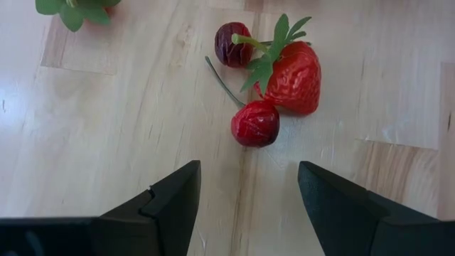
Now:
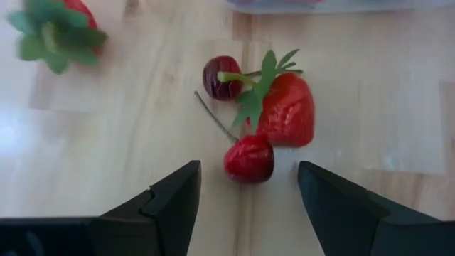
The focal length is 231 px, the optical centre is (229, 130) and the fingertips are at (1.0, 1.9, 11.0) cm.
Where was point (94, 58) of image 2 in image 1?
[107, 18]
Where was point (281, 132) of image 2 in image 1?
[288, 96]
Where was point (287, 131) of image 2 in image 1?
[294, 96]
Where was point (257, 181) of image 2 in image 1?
[262, 144]
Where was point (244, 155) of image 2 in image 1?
[251, 118]
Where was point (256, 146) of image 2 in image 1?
[263, 109]
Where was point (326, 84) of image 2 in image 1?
[333, 57]
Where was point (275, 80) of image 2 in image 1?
[285, 48]
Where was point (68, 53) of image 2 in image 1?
[84, 10]
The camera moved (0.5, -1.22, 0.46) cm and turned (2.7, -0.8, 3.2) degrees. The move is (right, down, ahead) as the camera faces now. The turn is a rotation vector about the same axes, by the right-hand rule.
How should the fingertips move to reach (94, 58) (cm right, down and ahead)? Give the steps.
In image 1: (107, 18)
Lens distortion: small
Without the rotation = (107, 18) rotated by (-2.7, 0.8, -3.2) degrees = (108, 39)
Disparity in y = 39 - 58 = -19 px
Pixels from centre = 39 - 130 = -91 px
Depth = (focal length × move down - pixels from centre × move ahead) / disparity = (231 × (-1.22) - (-91) × 0.46) / (-19) = (-281.82 - (-41.86)) / (-19) = -239.96 / (-19) = 12.6 cm
Right of the camera ≈ -7.5 cm
Down from the camera ≈ -4.0 cm
Offset = (right, down, depth) - fingertips = (-7.5, -4.0, 12.6) - (1.0, 1.9, 11.0) = (-8.5, -5.9, 1.6) cm
Between the fingers? no
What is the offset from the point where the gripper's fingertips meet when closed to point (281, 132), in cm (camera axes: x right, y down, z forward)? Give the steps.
In image 1: (288, 96)
Lens distortion: small
Without the rotation = (288, 96) rotated by (-2.7, 0.8, -3.2) degrees = (289, 104)
Disparity in y = 104 - 132 = -28 px
Pixels from centre = 104 - 130 = -26 px
Depth = (focal length × move down - pixels from centre × move ahead) / disparity = (231 × (-1.22) - (-26) × 0.46) / (-28) = (-281.82 - (-11.96)) / (-28) = -269.86 / (-28) = 9.6 cm
Right of the camera = (x - centre x) × depth / focal length = (281 - 229) × 9.6 / 231 = 2.2 cm
Down from the camera = (y - centre y) × depth / focal length = (132 - 130) × 9.6 / 231 = 0.1 cm
Offset = (right, down, depth) - fingertips = (2.2, 0.1, 9.6) - (1.0, 1.9, 11.0) = (1.2, -1.8, -1.4) cm
Between the fingers? no
